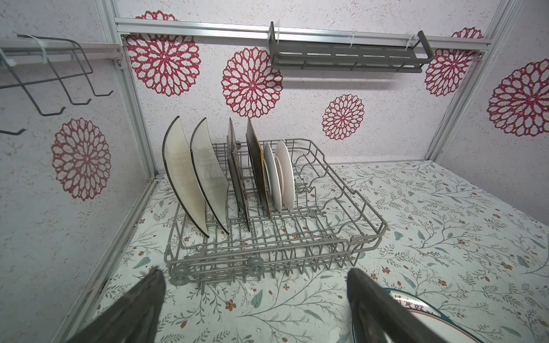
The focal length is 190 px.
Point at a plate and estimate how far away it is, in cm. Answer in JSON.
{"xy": [275, 191], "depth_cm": 45.9}
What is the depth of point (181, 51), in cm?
57.6
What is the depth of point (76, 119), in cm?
40.8
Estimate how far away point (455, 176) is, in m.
0.731
